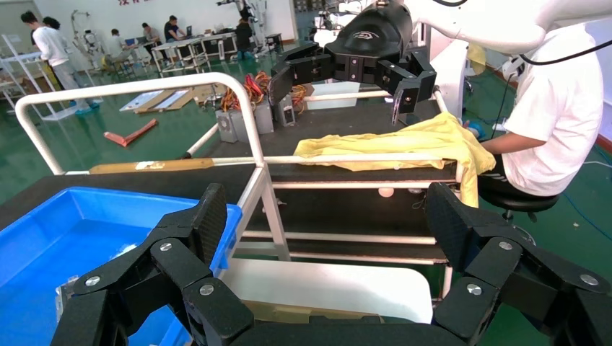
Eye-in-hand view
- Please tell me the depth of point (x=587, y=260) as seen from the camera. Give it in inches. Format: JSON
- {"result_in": 62.2}
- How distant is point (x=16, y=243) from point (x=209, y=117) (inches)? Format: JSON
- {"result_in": 152.4}
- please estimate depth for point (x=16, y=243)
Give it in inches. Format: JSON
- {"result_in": 20.2}
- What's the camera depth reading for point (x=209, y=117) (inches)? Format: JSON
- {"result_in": 164.8}
